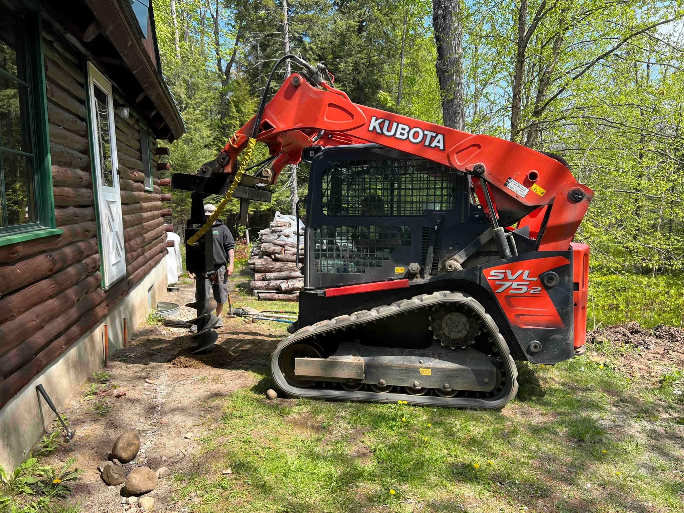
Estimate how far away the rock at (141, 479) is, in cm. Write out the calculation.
Endpoints: (124, 481), (158, 481)
True size ≈ 21.7 cm
Size in the image = 158 - 124 = 34 px
Focal length ≈ 440 px
Distance from the camera = focal length · true size / size in the image = 440 · 21.7 / 34 = 280.8 cm
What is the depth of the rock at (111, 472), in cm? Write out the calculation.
Endpoints: (101, 475), (125, 475)
True size ≈ 16.3 cm
Size in the image = 125 - 101 = 24 px
Distance from the camera = focal length · true size / size in the image = 440 · 16.3 / 24 = 298.8 cm
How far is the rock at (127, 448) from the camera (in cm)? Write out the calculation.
Endpoints: (134, 431), (119, 461)
True size ≈ 24.5 cm
Size in the image = √((134 - 119)² + (461 - 431)²) = 34 px
Distance from the camera = focal length · true size / size in the image = 440 · 24.5 / 34 = 317.1 cm
